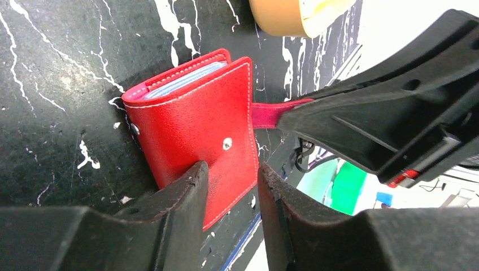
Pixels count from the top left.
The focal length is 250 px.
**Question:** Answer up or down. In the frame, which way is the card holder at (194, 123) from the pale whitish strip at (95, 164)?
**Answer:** up

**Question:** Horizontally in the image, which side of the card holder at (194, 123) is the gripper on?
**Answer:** right

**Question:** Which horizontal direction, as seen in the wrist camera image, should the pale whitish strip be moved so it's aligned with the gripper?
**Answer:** right

